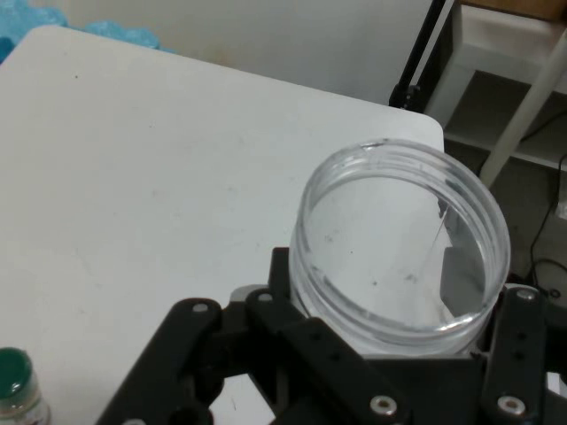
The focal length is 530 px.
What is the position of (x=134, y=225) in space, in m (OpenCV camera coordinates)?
(-0.159, 0.014, 0.570)

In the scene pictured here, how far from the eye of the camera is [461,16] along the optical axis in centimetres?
111.0

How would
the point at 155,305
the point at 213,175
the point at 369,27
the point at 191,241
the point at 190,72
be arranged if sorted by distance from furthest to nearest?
the point at 369,27, the point at 190,72, the point at 213,175, the point at 191,241, the point at 155,305

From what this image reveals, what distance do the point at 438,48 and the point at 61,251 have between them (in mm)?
961

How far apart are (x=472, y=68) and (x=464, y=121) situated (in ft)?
0.72

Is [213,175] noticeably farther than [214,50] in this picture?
No

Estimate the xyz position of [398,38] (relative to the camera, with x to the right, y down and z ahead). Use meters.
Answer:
(0.221, -0.337, 1.046)

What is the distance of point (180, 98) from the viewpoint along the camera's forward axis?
2.304ft

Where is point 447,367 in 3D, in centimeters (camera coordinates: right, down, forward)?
(3.6, 3.4, 11.8)

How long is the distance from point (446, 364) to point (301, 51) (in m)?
1.03

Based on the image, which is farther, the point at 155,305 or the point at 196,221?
the point at 196,221

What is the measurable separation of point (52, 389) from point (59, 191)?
218 mm

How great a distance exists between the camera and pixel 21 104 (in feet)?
2.14

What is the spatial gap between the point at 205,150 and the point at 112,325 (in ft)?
0.80

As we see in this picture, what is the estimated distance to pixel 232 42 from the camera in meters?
1.08

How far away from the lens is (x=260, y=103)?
2.366 ft

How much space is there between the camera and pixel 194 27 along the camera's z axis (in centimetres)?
106.3

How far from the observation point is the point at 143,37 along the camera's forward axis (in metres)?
0.89

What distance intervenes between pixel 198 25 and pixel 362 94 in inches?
14.56

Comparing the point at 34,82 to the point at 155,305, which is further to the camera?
the point at 34,82

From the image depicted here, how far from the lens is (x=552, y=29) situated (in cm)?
112.9

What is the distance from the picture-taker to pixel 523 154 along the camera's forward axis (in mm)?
1228

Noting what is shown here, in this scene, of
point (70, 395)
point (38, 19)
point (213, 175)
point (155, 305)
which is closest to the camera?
point (70, 395)
